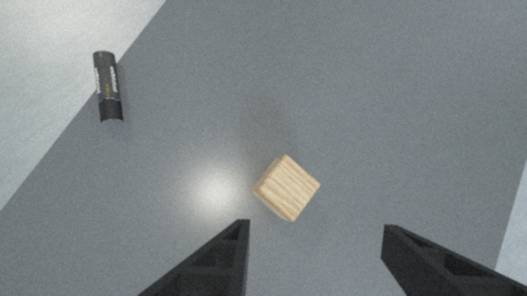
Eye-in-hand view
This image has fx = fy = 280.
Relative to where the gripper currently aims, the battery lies 126 mm to the left and 60 mm up.
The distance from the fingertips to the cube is 86 mm.
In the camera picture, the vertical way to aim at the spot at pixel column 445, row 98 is up.
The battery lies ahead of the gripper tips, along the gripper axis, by 100 mm.
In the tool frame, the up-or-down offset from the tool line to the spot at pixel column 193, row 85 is 63 mm up.
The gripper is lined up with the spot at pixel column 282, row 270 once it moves 5 mm to the left and 75 mm down.
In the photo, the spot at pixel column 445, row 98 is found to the right of the gripper.
